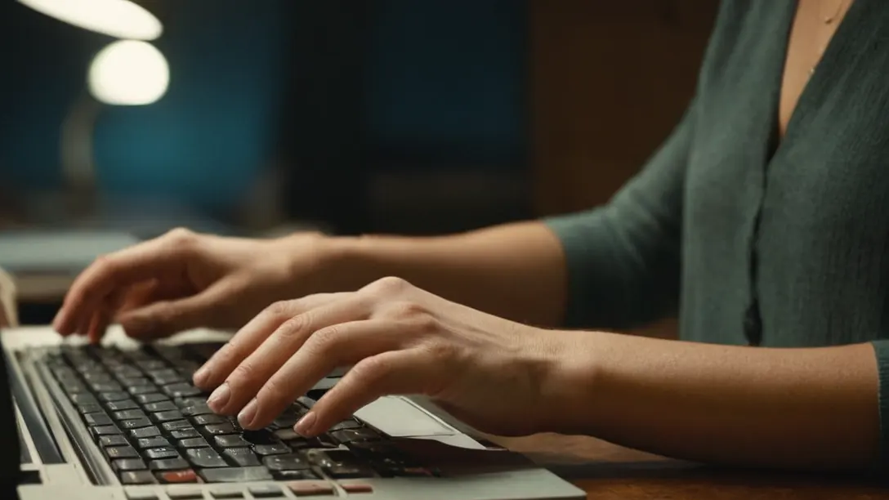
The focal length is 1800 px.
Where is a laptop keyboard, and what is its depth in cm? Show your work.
Location: (200, 436)
Endpoints: (49, 370), (429, 474)
Size in pixels = sqrt((429 - 49)^2 + (474 - 370)^2) = 394 px
Physical size: about 18.4 cm
Distance = focal length * physical size / size in pixels = 1800 * 18.4 / 394 = 84.1 cm
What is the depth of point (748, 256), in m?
1.132
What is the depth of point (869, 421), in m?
0.880
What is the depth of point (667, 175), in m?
1.291
